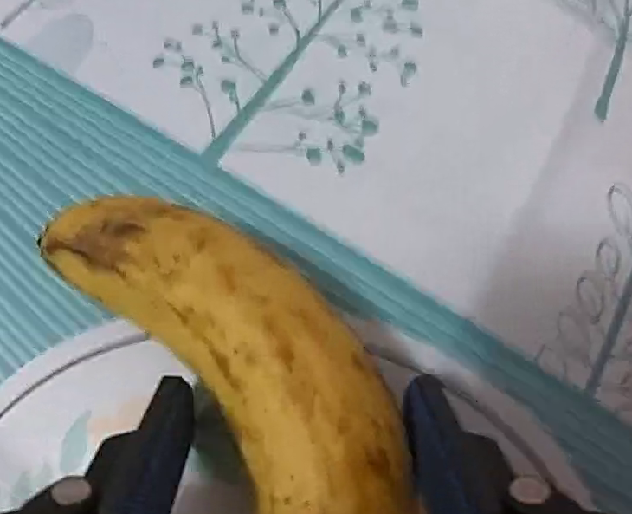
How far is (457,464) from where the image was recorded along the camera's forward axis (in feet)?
0.284

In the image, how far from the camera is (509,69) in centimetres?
16.6

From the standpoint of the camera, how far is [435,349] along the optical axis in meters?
0.132

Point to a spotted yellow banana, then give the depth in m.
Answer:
(286, 391), 0.099 m

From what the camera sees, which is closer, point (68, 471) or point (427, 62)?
point (68, 471)

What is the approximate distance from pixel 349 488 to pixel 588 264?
3.77 inches

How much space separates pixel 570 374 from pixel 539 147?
7.0cm

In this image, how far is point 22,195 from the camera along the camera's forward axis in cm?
15.2

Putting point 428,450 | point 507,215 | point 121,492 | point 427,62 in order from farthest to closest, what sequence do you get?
point 427,62 → point 507,215 → point 428,450 → point 121,492

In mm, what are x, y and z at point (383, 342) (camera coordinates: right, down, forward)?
(17, 22, 133)

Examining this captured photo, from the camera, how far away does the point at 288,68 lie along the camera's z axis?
0.167 metres

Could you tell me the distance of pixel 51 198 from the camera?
15.1cm

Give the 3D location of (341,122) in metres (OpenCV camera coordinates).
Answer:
(0.008, -0.041, 0.158)

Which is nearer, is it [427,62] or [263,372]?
[263,372]

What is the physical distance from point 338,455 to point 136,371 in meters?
0.064

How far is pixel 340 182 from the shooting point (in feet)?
0.494

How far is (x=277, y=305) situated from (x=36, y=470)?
8.4 cm

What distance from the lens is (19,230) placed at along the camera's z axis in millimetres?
147
